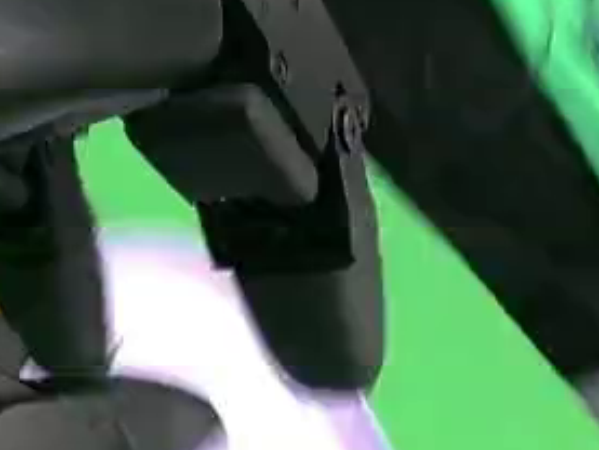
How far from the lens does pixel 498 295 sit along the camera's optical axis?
3.383 feet

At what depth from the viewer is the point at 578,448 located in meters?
0.625

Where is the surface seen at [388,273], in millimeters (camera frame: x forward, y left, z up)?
(526, -53, -31)

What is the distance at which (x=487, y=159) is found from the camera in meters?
0.945

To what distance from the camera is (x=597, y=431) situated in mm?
672

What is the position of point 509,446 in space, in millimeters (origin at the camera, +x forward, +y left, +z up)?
(535, -131, -140)

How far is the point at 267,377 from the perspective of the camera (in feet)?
1.214

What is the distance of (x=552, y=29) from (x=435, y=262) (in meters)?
0.386

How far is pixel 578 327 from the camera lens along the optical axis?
1.036m

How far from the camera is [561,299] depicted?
101.8 centimetres

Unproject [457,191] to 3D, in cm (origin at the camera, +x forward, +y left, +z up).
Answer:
(97.1, -17.4, 3.5)

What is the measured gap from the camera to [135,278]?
32.2cm

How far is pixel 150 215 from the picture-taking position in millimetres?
372
